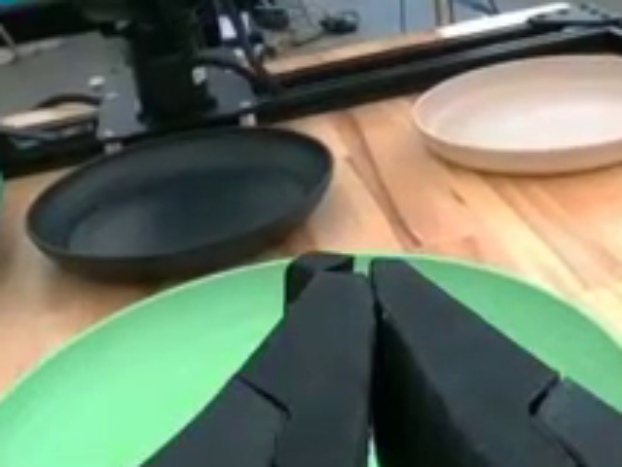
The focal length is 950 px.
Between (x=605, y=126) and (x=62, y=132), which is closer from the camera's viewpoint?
(x=605, y=126)

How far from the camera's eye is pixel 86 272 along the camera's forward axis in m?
0.56

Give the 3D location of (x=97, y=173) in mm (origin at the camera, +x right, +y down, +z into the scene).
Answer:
(-154, -44, 677)

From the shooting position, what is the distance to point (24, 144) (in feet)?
2.48

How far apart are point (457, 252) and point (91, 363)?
0.21 metres

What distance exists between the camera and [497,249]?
52.2cm

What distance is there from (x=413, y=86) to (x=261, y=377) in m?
0.74

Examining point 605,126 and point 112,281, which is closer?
point 112,281

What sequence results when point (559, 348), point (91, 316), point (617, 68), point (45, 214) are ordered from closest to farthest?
point (559, 348), point (91, 316), point (45, 214), point (617, 68)

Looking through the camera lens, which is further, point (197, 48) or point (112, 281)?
point (197, 48)

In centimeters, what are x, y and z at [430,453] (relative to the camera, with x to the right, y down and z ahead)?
(1.0, 1.8, 8.1)

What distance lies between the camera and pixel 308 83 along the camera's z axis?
823 mm

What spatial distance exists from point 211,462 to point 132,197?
614 millimetres

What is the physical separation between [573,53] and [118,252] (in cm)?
44.2

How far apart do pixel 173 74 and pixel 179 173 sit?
10.5 cm

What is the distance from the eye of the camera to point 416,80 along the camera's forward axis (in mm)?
796

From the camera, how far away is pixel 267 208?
601 mm

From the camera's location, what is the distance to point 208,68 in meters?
0.83

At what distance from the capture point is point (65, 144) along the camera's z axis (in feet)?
2.49

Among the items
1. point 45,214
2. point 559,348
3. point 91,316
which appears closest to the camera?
point 559,348

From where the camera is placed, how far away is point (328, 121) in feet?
2.48

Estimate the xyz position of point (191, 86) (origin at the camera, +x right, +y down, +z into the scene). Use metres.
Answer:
(-0.097, -0.120, 0.757)

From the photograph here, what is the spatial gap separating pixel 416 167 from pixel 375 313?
555mm
